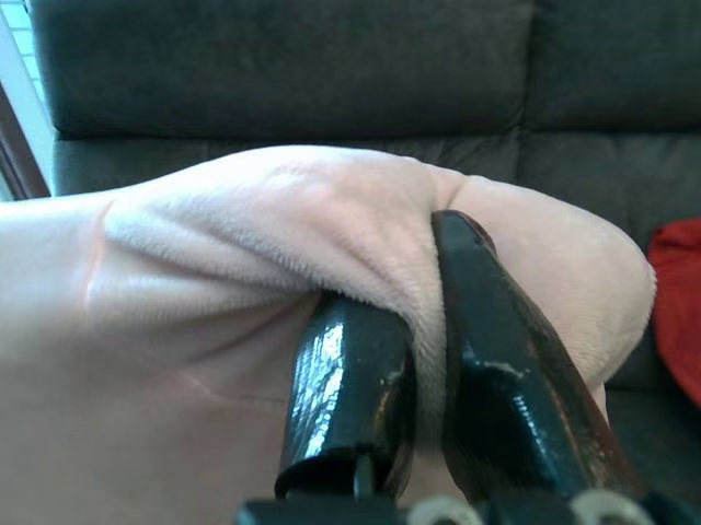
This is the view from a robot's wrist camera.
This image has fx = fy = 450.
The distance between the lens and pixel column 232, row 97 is 54cm.
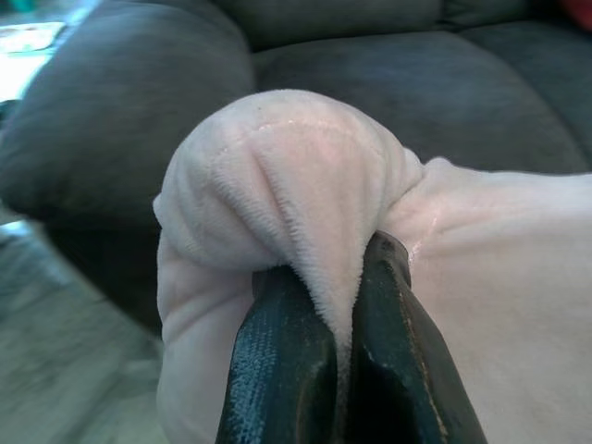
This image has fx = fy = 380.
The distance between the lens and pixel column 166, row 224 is 9cm.
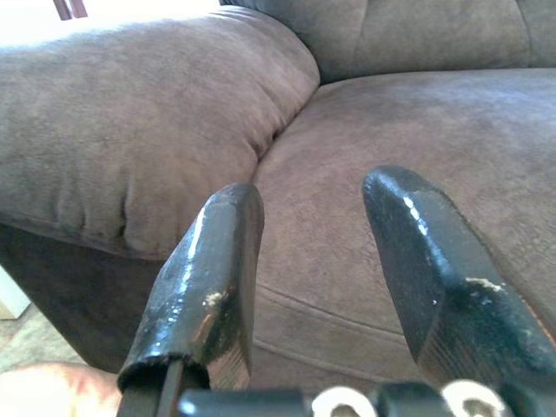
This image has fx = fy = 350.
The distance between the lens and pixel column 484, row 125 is 31cm.
